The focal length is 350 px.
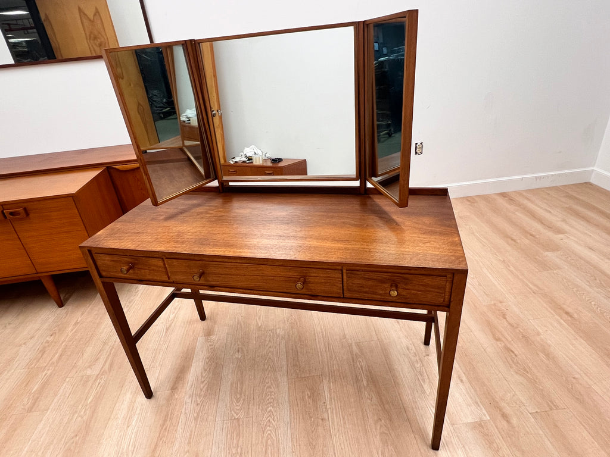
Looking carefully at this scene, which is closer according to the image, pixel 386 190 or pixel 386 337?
pixel 386 190

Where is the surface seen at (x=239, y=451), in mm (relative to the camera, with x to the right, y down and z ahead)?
(-238, 807, 1251)

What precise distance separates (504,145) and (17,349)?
3689 mm

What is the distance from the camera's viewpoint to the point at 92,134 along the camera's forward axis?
246 centimetres

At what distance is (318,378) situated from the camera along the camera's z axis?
59.7 inches

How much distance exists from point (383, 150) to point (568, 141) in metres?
2.78

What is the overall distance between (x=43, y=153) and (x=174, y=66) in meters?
1.86

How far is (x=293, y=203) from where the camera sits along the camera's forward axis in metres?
1.32

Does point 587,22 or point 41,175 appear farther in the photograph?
point 587,22

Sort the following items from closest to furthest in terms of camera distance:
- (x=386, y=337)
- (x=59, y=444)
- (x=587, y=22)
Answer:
(x=59, y=444), (x=386, y=337), (x=587, y=22)

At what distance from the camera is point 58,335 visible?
1.88 meters

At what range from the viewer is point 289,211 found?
1.26 metres

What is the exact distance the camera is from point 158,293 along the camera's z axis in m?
2.18

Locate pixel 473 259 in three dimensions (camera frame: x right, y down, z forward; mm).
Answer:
(1089, 198, 2236)

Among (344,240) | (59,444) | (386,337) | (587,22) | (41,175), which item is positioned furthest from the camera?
(587,22)

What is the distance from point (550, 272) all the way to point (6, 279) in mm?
3170

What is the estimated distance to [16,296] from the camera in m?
2.26

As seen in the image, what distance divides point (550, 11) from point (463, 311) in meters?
2.38

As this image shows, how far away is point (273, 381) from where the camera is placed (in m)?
1.52

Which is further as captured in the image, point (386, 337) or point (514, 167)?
point (514, 167)

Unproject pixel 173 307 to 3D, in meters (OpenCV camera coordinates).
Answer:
(-0.78, 0.47, 2.03)

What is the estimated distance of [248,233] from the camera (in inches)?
44.3

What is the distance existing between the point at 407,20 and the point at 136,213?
3.74ft
